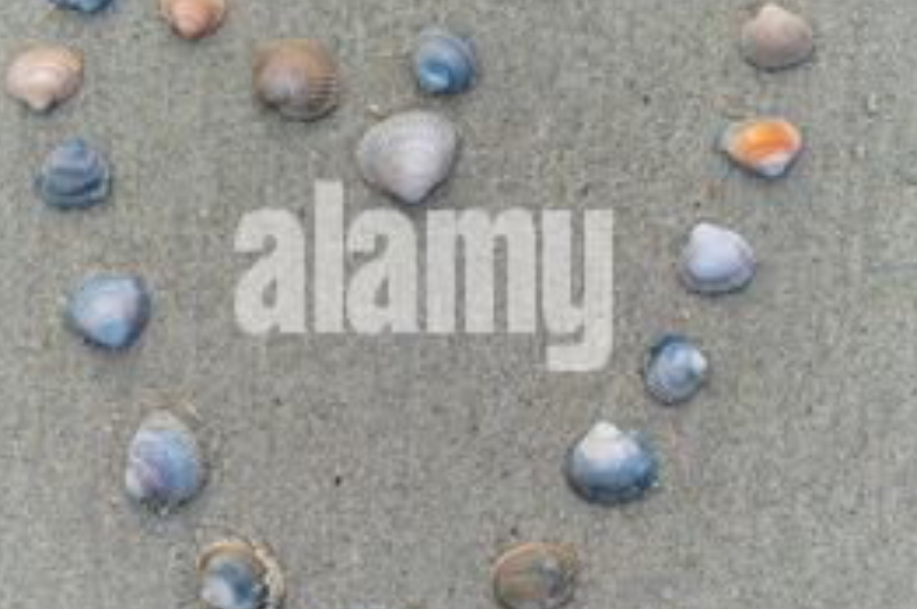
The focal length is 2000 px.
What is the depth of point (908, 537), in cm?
66.2
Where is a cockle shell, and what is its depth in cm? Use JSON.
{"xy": [166, 463], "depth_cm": 65.5}
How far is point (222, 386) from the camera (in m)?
0.665
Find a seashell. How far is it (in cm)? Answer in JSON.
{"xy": [407, 155], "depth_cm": 64.8}
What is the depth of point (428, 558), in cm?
66.7
